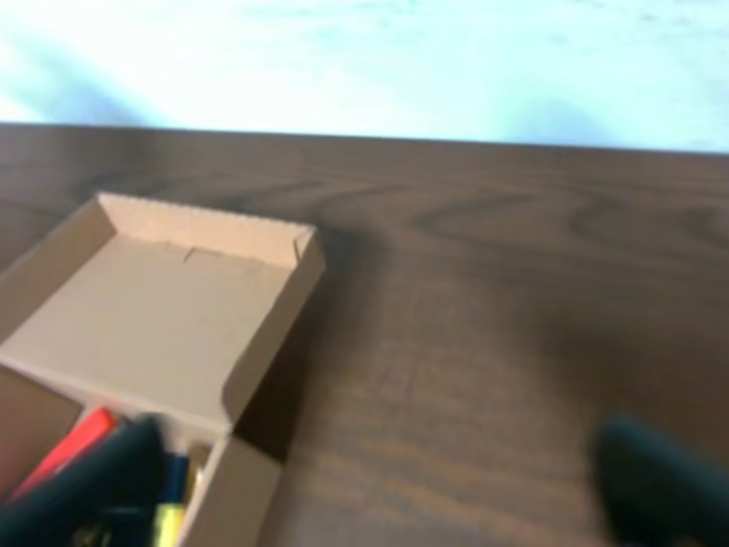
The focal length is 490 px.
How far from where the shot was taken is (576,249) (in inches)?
15.86

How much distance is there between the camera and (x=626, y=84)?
400mm

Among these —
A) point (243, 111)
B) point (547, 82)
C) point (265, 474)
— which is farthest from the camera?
point (243, 111)

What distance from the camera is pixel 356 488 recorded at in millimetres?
341

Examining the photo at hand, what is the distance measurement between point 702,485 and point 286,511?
1.058 feet

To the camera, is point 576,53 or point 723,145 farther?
point 723,145

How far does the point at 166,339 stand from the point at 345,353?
0.135 m

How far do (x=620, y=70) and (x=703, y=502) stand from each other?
16.34 inches

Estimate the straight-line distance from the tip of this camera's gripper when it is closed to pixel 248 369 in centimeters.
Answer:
20.7

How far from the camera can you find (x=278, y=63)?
47.3 centimetres

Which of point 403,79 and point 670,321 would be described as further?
point 403,79

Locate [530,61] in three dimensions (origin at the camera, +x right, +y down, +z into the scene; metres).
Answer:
(0.139, -0.177, 0.406)

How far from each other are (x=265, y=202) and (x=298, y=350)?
16.7 cm

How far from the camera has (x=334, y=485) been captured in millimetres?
345

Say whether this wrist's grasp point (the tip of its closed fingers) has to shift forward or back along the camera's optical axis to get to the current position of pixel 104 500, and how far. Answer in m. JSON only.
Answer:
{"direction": "back", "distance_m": 0.018}

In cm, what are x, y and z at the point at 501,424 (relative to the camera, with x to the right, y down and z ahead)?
(9.7, 10.6, 34.3)

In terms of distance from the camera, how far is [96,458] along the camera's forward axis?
0.246 feet

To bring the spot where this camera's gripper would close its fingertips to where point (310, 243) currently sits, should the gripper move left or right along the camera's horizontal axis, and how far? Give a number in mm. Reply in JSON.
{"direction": "left", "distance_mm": 39}

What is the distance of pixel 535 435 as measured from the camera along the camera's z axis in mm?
336

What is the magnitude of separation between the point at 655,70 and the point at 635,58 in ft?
0.066

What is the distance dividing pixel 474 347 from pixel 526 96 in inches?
9.05

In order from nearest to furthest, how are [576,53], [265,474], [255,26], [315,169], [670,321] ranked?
[265,474] < [670,321] < [576,53] < [255,26] < [315,169]

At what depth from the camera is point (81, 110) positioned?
0.605m

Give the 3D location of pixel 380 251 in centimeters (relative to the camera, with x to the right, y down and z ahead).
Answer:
(1.4, -2.0, 43.8)

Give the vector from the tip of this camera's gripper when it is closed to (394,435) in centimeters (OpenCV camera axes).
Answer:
(1.9, 8.2, 26.0)

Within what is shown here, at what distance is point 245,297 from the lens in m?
0.343
